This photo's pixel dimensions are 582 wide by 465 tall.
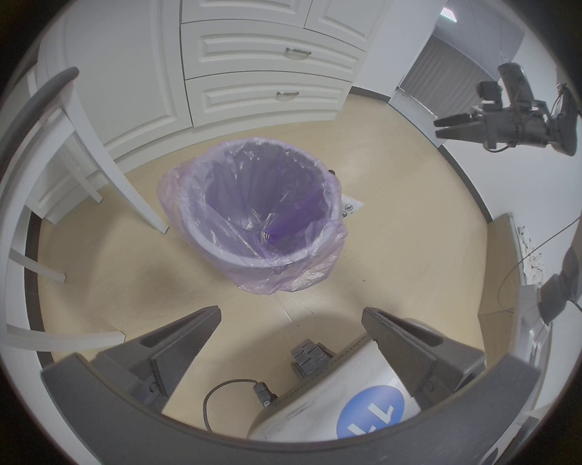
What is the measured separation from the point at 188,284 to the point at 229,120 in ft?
2.013

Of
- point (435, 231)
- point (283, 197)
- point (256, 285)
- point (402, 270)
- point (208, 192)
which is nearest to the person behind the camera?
point (256, 285)

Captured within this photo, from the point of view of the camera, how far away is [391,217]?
0.590 meters

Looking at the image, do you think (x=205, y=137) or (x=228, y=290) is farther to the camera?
(x=205, y=137)

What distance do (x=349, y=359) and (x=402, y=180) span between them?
916 millimetres

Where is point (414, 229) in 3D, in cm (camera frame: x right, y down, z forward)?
(56.7, -1.2, 60.0)

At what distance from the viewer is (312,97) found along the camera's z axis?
606mm

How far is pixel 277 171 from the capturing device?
0.974 feet

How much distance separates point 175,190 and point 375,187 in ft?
2.384

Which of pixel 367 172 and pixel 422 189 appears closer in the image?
pixel 367 172

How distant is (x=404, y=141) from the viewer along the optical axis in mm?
1039

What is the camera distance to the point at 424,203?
2.337 ft

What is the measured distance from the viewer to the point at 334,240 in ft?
0.695

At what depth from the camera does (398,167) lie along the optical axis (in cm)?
79.1

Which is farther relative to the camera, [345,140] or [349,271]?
[345,140]

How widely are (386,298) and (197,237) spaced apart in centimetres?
54.6

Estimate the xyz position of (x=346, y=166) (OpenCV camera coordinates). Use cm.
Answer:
(25.4, -29.9, 65.5)

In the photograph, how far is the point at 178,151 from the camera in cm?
50.2

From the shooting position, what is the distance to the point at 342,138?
760 mm

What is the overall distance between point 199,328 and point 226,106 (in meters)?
0.679

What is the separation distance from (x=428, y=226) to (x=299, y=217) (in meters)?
0.769

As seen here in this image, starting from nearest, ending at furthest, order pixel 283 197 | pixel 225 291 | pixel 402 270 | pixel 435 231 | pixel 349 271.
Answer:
1. pixel 283 197
2. pixel 225 291
3. pixel 349 271
4. pixel 402 270
5. pixel 435 231

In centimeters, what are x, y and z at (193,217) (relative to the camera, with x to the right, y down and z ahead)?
(-11.9, -1.9, 17.4)
